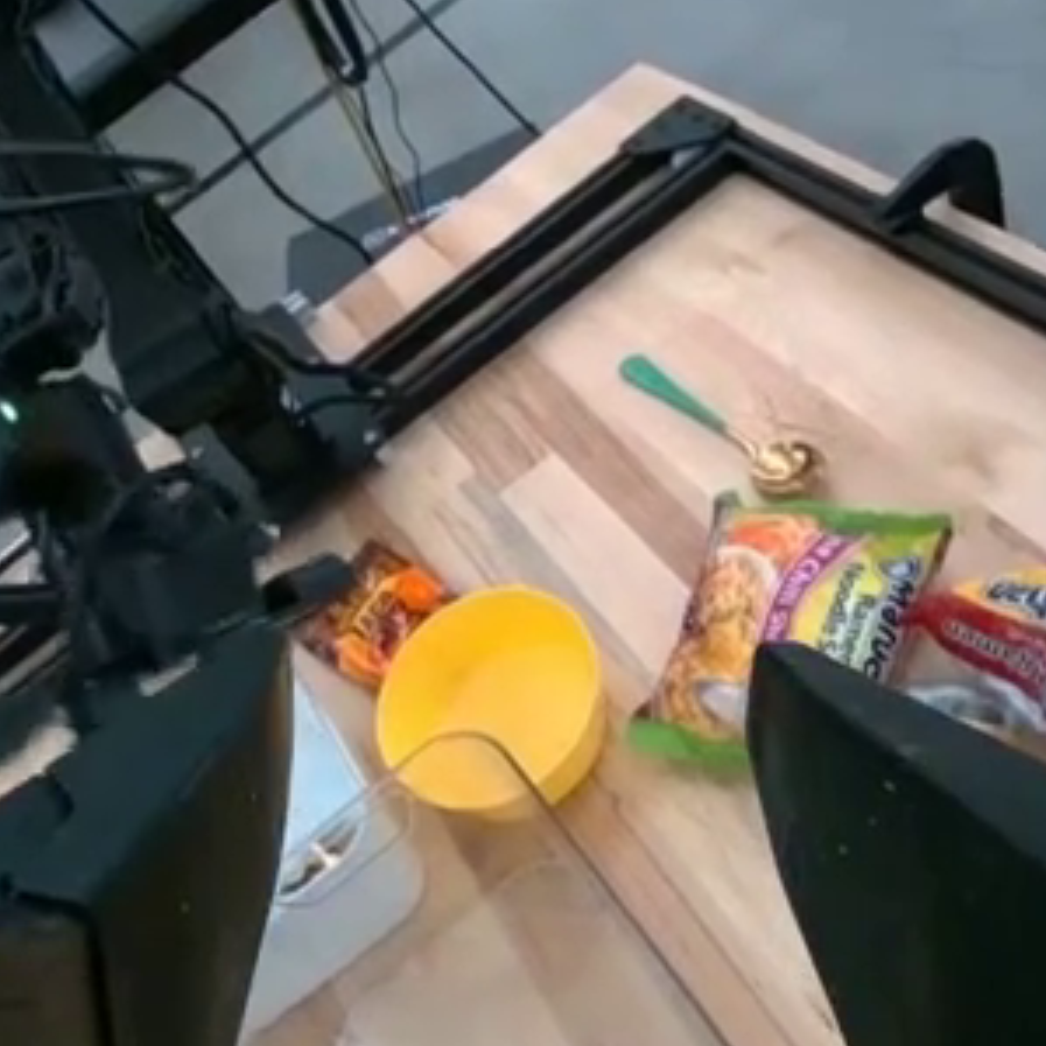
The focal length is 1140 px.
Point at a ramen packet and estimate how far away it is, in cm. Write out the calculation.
Location: (820, 568)
Edge pixels: (693, 594), (889, 671)
Apparent size = √((889 − 693)² + (671 − 594)²) = 211 px
Actual size ≈ 9.8 cm
Distance = focal length × actual size ÷ apparent size = 1140 × 9.8 ÷ 211 = 52.9 cm
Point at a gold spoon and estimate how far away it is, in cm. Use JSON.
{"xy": [781, 463], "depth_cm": 60.4}
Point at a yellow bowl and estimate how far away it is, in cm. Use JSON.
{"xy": [495, 673], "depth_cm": 59.6}
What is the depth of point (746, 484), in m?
0.621
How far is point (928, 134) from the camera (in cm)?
195.7
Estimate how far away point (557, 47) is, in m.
2.669
